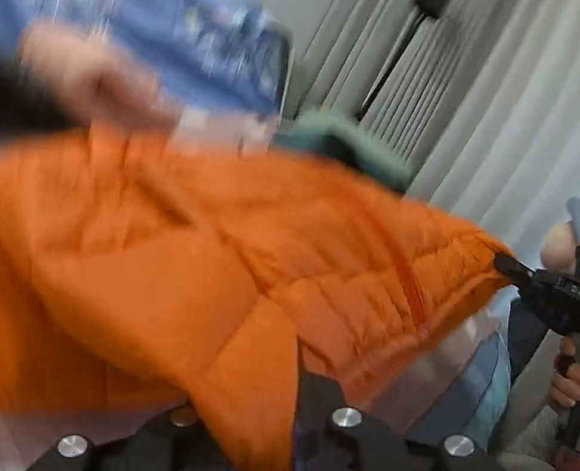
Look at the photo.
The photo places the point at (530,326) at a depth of 0.726 m.
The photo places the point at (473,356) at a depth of 0.445 m.
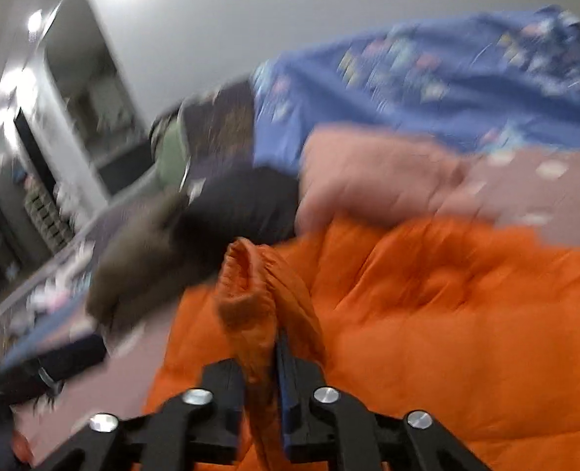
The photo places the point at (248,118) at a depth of 1.214 m.
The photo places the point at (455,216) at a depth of 0.283 m.
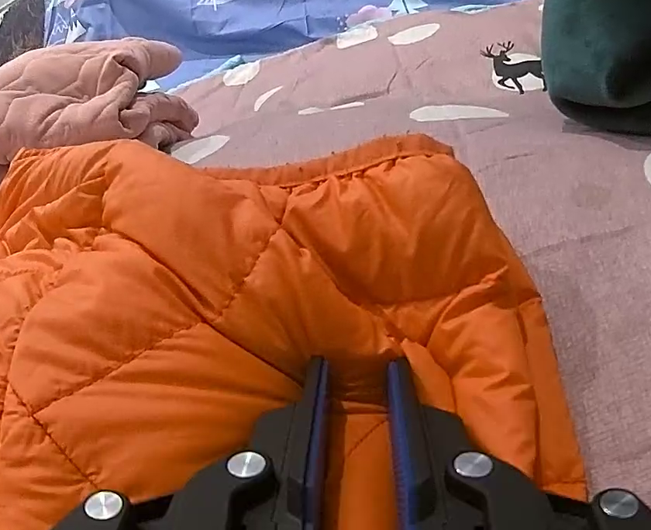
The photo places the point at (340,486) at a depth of 0.089 m.
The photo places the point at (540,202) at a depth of 0.176 m.
